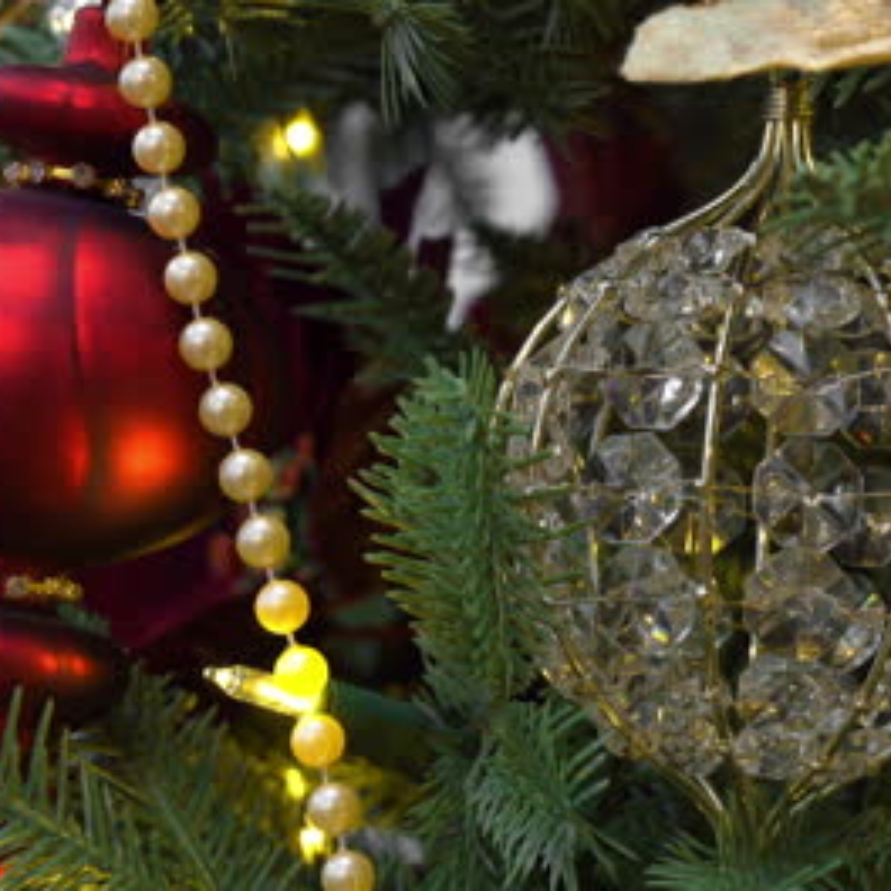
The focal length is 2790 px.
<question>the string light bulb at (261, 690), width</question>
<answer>I'd estimate 6 millimetres.</answer>
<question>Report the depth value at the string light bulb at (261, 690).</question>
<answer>The depth is 445 millimetres.</answer>
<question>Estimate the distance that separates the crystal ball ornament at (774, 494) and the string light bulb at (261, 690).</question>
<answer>Straight line: 91 millimetres.</answer>
